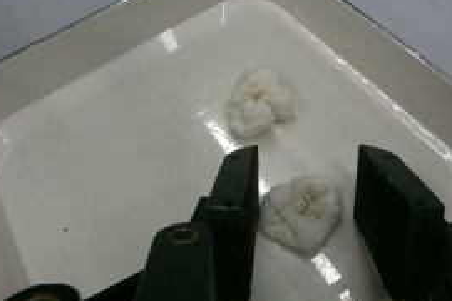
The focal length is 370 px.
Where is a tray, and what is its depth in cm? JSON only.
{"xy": [79, 139], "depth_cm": 13.2}
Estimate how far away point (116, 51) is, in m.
0.151
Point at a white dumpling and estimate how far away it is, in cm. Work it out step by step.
Position in the image: (300, 206)
Edges: (300, 176), (300, 248)
Size in pixels = 248 − 176 = 72 px
Physical size ≈ 2.1 cm
Depth = focal length × physical size ÷ size in pixels = 370 × 2.1 ÷ 72 = 10.8 cm
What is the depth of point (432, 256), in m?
0.068
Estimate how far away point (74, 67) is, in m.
0.145
